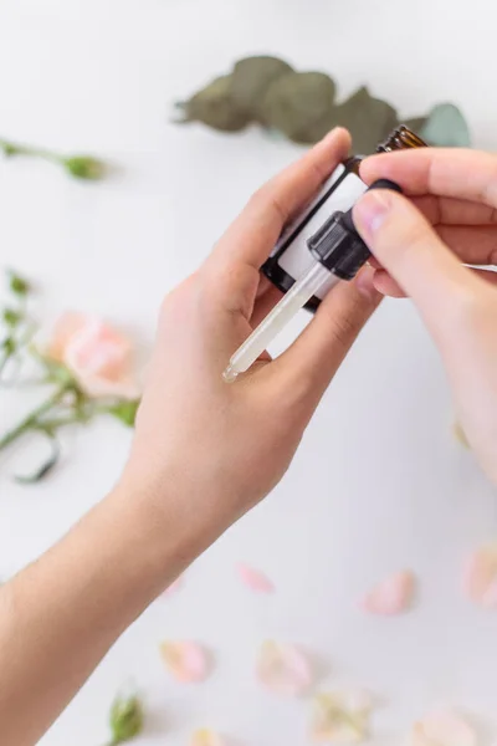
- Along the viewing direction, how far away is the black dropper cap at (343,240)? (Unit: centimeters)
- 44.1 cm
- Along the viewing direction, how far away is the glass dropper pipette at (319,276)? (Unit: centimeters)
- 45.7 cm
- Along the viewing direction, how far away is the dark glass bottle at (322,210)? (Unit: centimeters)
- 46.4 cm
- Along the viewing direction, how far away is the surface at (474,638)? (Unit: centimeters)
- 55.2 cm
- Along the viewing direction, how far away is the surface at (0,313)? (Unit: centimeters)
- 58.4 cm
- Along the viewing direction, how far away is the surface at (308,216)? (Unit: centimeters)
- 46.9 cm
